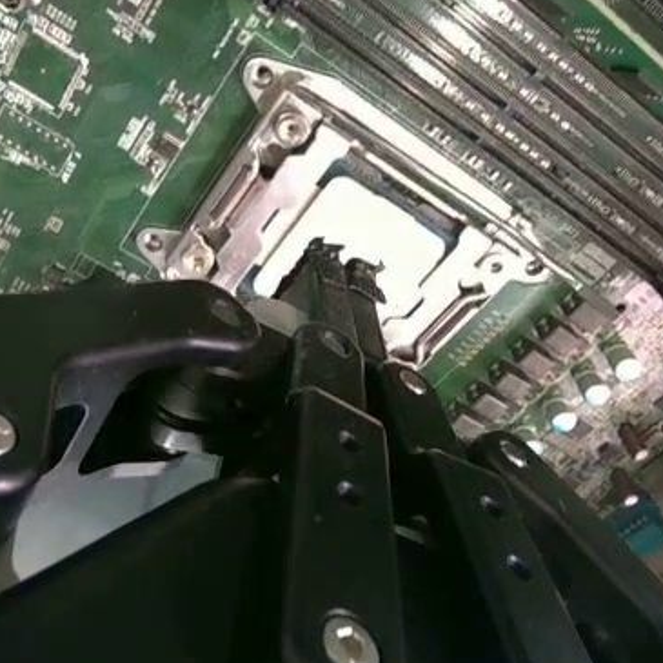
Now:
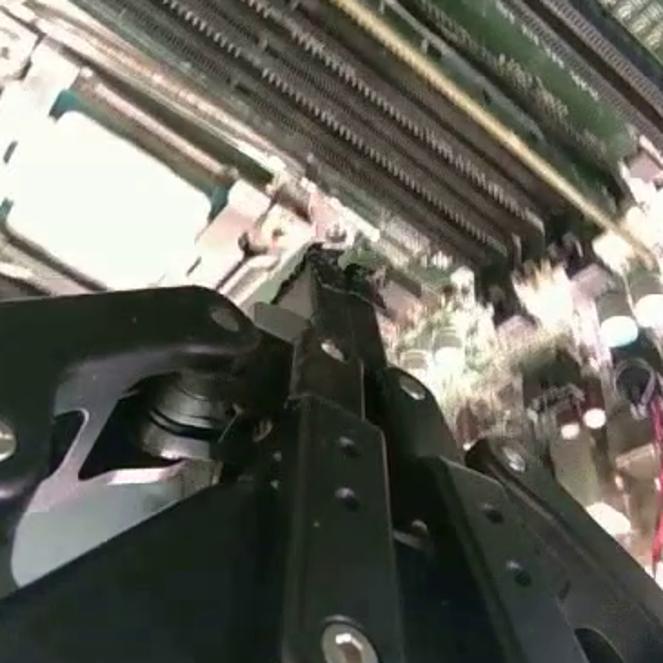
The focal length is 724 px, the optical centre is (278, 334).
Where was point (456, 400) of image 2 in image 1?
[618, 414]
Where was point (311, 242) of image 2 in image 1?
[514, 276]
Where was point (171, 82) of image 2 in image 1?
[422, 146]
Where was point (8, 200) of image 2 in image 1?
[257, 264]
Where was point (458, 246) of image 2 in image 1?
[641, 262]
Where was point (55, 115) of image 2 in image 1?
[322, 182]
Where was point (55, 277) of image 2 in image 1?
hidden
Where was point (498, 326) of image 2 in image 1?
out of view
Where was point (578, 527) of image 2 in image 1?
on the gripper
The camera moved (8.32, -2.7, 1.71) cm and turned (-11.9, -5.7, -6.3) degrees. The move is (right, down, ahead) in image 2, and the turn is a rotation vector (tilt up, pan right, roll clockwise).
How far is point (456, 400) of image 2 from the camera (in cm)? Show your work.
In image 1: (618, 414)
Lens distortion: small
Without the rotation = (618, 414) rotated by (11.9, 5.7, 6.3) degrees = (705, 306)
Shift in x = 705 - 456 = 249 px
Pixels from centre = 705 - 278 = 427 px
Depth = (focal length * move right - pixels from centre * move ahead) / shift = (724 * 8.32 - 427 * 1.71) / 249 = (6023.68 - 730.17) / 249 = 5293.51 / 249 = 21.3 cm
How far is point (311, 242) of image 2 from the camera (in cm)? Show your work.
In image 1: (514, 276)
Lens distortion: small
Without the rotation = (514, 276) rotated by (11.9, 5.7, 6.3) degrees = (621, 148)
Shift in x = 621 - 311 = 310 px
Pixels from centre = 621 - 278 = 343 px
Depth = (focal length * move right - pixels from centre * move ahead) / shift = (724 * 8.32 - 343 * 1.71) / 310 = (6023.68 - 586.53) / 310 = 5437.15 / 310 = 17.5 cm
